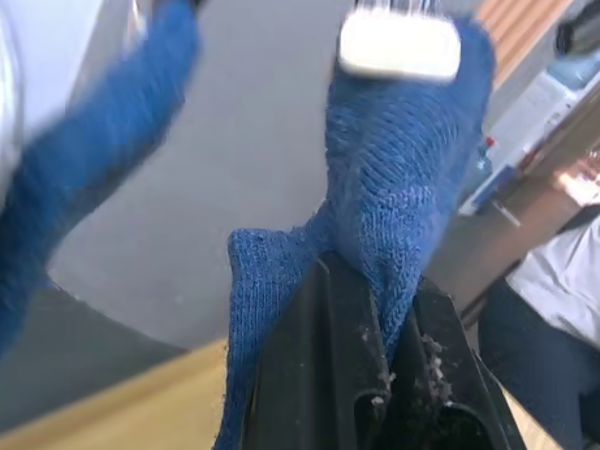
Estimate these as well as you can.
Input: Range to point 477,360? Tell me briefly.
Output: Estimated at 6.9 cm.
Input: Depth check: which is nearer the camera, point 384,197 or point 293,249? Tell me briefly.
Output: Point 384,197, by the look of it.
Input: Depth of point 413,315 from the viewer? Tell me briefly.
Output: 7.3 cm, roughly.
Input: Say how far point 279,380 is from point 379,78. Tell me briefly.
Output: Close to 5.9 cm.
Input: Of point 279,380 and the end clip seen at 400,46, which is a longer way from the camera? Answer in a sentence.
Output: I think the end clip seen at 400,46.
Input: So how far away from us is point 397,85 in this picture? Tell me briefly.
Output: Roughly 9.4 cm from the viewpoint.
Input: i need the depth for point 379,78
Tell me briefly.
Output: About 9.6 cm from the camera.
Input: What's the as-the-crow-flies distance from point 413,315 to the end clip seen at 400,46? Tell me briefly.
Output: Looks like 5.1 cm.
